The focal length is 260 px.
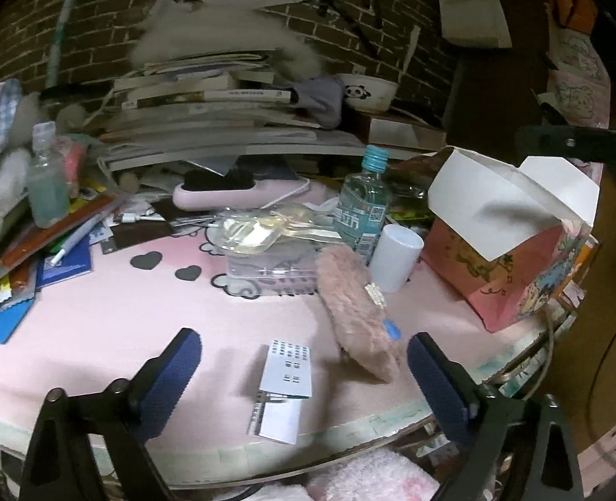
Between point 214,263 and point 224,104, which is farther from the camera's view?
point 224,104

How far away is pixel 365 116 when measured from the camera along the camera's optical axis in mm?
365

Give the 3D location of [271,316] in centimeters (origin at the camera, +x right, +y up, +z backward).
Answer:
(-2.5, -4.6, -17.7)

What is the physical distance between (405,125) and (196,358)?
42.2 centimetres

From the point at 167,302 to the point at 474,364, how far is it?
0.803 ft

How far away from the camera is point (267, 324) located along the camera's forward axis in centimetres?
17.1

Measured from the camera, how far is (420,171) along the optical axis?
39.0 centimetres

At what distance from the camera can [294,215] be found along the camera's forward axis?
0.739 ft

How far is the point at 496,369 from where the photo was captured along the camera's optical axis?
16.8cm

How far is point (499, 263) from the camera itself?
0.678 ft

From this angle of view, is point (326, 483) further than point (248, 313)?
Yes

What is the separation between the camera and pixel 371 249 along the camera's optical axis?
9.02 inches

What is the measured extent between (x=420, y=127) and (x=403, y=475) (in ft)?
1.656

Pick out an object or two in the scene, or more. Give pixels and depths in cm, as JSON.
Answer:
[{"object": "pink paper bag", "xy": [511, 241], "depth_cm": 14.7}, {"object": "folded paper card", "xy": [287, 370], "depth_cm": 12.3}, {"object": "fluffy pink hair clip", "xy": [353, 310], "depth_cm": 15.7}]

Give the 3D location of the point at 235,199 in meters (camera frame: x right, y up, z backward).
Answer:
(-0.081, 0.057, -0.281)

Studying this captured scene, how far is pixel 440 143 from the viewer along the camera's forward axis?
0.401 m

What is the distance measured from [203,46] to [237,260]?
0.393 m

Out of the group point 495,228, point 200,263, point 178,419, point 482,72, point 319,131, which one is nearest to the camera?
point 178,419
